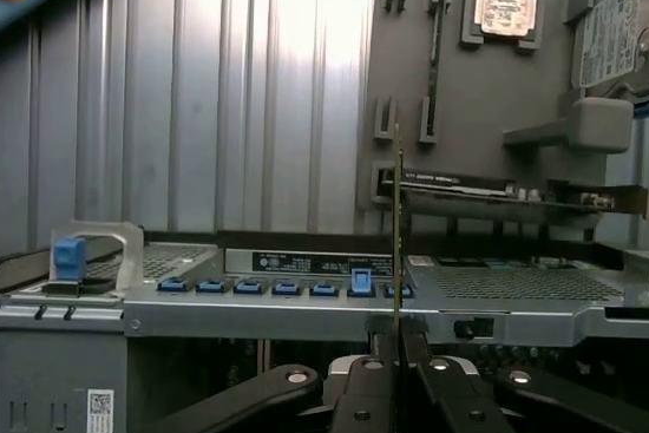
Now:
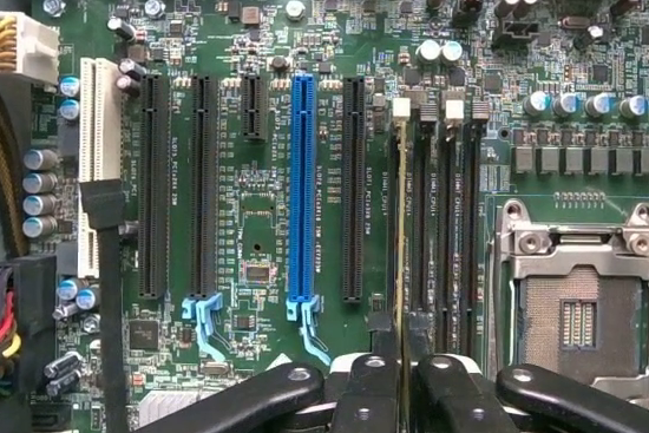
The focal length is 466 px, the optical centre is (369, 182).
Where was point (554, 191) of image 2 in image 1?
hidden
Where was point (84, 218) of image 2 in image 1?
hidden
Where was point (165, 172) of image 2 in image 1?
hidden
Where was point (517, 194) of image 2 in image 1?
hidden
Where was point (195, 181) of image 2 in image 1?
hidden
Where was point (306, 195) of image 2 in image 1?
hidden
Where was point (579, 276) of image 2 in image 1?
out of view
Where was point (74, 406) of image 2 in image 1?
out of view
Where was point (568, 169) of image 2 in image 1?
hidden
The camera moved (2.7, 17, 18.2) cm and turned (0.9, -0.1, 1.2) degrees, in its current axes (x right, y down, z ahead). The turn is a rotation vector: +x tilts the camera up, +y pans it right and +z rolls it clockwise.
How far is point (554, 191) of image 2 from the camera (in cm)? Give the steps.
Match in image 1: hidden, so can't triangulate
Depth by eye: about 19.4 cm
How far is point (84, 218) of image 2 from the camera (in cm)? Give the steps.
Match in image 1: hidden, so can't triangulate
Depth by eye: about 17.7 cm
